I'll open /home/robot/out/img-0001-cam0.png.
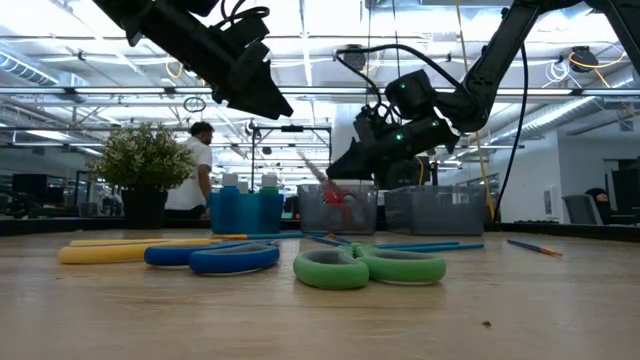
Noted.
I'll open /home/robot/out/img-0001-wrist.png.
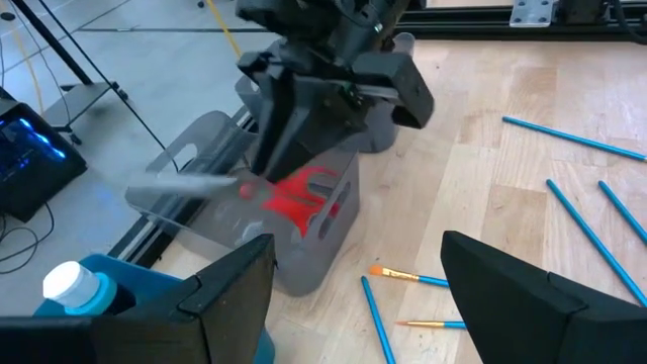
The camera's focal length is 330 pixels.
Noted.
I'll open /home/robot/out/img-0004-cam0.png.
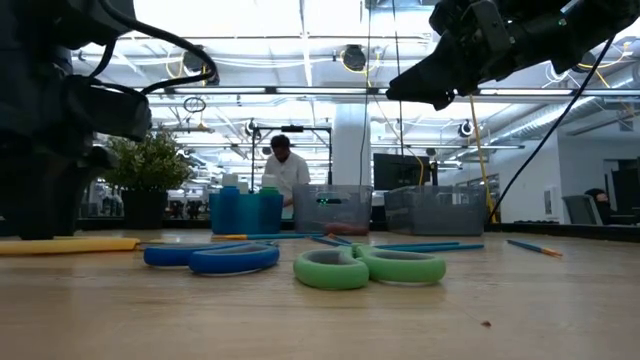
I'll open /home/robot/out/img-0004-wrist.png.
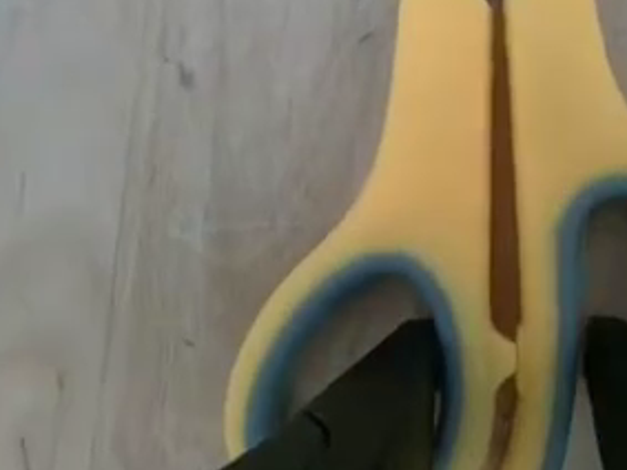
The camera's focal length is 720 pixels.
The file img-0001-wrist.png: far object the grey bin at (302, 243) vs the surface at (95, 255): surface at (95, 255)
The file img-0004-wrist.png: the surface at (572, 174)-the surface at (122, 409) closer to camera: surface at (572, 174)
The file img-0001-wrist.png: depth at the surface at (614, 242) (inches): 10
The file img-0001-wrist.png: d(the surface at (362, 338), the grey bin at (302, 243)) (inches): 4
